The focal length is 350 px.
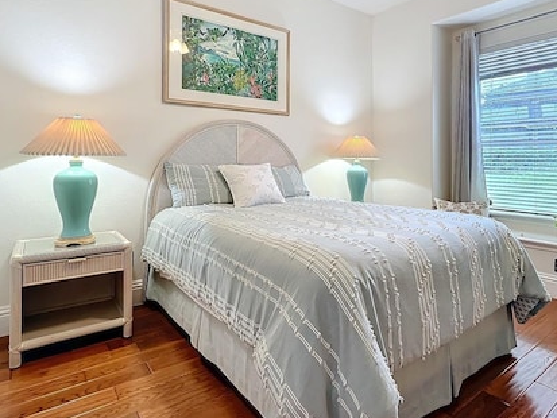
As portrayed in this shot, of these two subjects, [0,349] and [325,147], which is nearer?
[0,349]

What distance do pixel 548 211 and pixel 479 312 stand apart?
2181 mm

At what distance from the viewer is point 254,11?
3102mm

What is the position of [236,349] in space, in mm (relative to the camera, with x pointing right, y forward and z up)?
(-180, 1706, -615)

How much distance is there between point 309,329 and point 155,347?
1.38 metres

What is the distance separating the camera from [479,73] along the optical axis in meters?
3.41

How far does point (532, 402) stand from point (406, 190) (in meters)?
2.52

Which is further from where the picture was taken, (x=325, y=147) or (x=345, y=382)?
(x=325, y=147)

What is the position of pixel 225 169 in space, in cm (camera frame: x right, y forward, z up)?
(-41, 282, 34)

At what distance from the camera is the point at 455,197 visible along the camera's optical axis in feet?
12.0

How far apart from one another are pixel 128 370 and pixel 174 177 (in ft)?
4.16

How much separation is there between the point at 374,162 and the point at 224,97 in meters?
2.11

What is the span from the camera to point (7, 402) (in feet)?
5.87

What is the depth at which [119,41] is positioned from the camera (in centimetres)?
252

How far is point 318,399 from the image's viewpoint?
46.0 inches

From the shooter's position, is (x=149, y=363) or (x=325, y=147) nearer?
(x=149, y=363)

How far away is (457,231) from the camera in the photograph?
5.65 feet

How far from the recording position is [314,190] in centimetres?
380

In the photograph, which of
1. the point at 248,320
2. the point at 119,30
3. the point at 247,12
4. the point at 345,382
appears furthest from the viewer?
the point at 247,12

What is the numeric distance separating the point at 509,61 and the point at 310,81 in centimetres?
197

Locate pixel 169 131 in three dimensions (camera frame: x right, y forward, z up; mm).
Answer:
(-859, 2813, 635)

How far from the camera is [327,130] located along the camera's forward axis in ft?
12.5

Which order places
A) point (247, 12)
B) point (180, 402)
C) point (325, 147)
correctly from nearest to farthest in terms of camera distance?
point (180, 402)
point (247, 12)
point (325, 147)
